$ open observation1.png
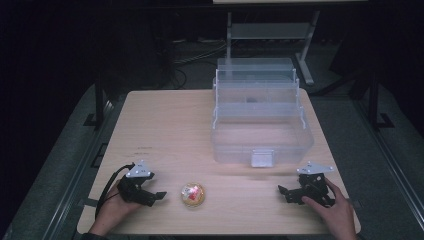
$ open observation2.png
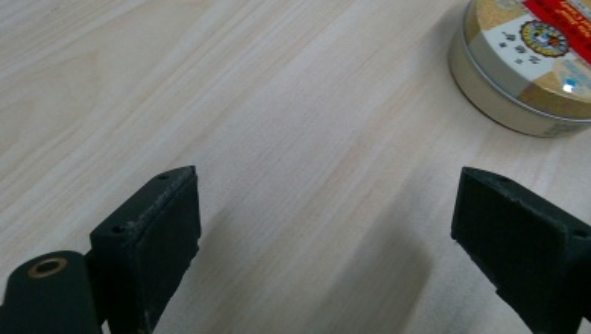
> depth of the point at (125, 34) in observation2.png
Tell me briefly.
Depth: 14.4 centimeters.
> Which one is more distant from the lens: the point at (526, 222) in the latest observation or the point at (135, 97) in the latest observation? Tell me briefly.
Farther: the point at (135, 97) in the latest observation
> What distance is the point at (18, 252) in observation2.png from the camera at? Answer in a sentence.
I'd estimate 10.7 centimeters.
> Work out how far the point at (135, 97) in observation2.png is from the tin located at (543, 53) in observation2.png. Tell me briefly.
approx 15.3 centimeters
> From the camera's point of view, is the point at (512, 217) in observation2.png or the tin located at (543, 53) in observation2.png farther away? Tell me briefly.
The tin located at (543, 53) in observation2.png, I'd say.
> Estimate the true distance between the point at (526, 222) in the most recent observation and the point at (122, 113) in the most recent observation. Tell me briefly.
Around 13.5 centimeters.
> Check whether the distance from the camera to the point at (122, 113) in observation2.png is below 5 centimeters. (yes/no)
no
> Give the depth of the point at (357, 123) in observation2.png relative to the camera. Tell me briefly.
13.0 centimeters from the camera.
